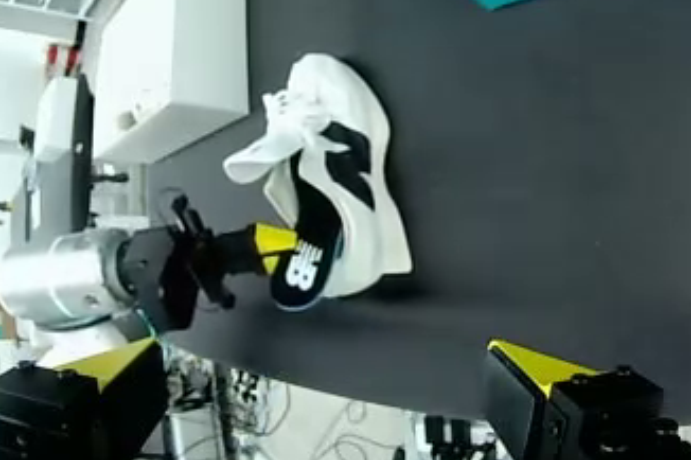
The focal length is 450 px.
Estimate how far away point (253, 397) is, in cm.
186.1
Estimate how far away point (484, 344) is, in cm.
40.2
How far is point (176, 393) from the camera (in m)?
2.075
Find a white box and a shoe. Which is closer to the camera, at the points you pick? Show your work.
White box: at (170, 71), depth ≈ 59.0 cm
Shoe: at (316, 155), depth ≈ 43.8 cm
Depths: 43.8 < 59.0
Closer to the camera: shoe
